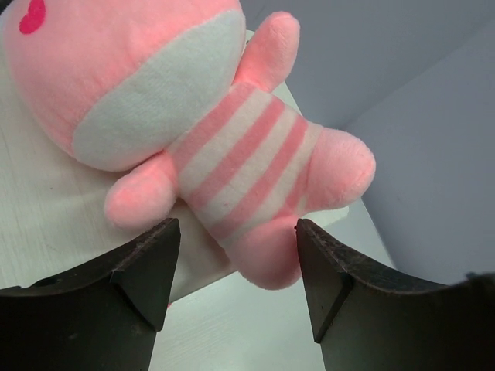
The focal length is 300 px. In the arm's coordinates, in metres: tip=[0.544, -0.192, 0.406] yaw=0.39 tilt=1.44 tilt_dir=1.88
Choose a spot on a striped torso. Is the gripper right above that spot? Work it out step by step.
Striped torso: pixel (241, 161)
Where the gripper would land: (237, 222)
Offset right in the image ~ -0.007 m
Offset up in the image ~ 0.022 m
Image right, in the arm's axes = (cos(yaw), sin(yaw)) = (cos(0.39), sin(0.39)) = (0.925, 0.380)
Image up, in the arm's axes = (-sin(yaw), cos(yaw)) = (-0.380, 0.925)
Move = offset right * image right + offset up * image up = -0.007 * (0.925, 0.380) + 0.022 * (-0.380, 0.925) = (-0.015, 0.018) m
Goal = tip + move = (0.544, -0.192) + (-0.015, 0.018) = (0.529, -0.174) m
Length of the move = sqrt((-0.015)**2 + 0.018**2) = 0.023 m
Lined up (within 0.02 m)? 0.023 >= 0.02, so no
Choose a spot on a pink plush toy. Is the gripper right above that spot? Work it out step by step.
Pink plush toy: pixel (143, 86)
Where the gripper would land: (237, 222)
Offset right in the image ~ -0.058 m
Offset up in the image ~ 0.032 m
Image right, in the arm's axes = (cos(yaw), sin(yaw)) = (cos(0.39), sin(0.39)) = (0.925, 0.380)
Image up, in the arm's axes = (-sin(yaw), cos(yaw)) = (-0.380, 0.925)
Move = offset right * image right + offset up * image up = -0.058 * (0.925, 0.380) + 0.032 * (-0.380, 0.925) = (-0.066, 0.008) m
Goal = tip + move = (0.544, -0.192) + (-0.066, 0.008) = (0.478, -0.184) m
Length of the move = sqrt((-0.066)**2 + 0.008**2) = 0.066 m
Lined up (within 0.02 m)? 0.066 >= 0.02, so no
